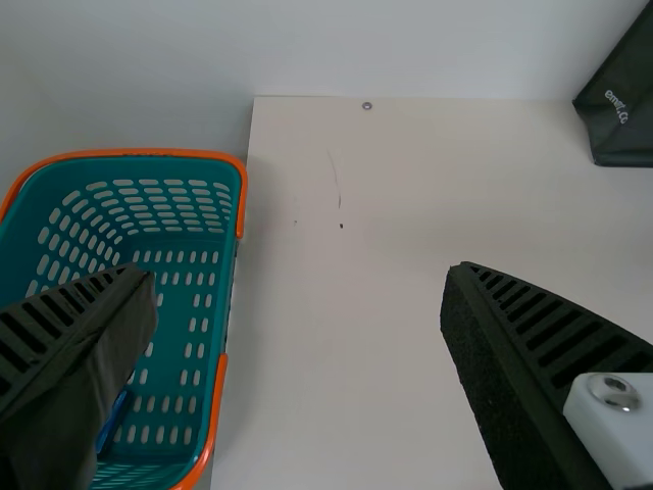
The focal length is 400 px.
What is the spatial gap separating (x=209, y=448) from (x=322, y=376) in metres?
0.133

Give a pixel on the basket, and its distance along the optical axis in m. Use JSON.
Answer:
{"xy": [199, 296], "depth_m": 0.598}

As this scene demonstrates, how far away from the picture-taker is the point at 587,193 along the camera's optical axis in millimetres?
521

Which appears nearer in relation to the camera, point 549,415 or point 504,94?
point 549,415

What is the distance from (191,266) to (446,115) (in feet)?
1.469

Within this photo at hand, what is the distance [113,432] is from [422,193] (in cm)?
51.4

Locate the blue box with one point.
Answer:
(115,422)

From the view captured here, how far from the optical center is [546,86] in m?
0.576

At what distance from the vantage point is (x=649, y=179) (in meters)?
0.530

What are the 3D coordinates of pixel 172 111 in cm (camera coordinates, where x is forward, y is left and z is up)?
(64.0, 24.8, 20.5)

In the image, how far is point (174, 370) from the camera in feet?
1.814

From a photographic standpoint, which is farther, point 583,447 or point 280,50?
point 280,50

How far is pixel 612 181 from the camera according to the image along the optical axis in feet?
1.736

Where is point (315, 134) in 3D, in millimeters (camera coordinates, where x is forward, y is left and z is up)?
(571, 15, 150)

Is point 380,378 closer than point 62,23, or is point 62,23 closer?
point 380,378

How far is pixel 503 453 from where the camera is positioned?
78mm

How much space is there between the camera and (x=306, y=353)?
0.432 metres

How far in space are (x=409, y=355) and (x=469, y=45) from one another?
0.408 metres

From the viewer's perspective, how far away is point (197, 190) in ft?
1.771
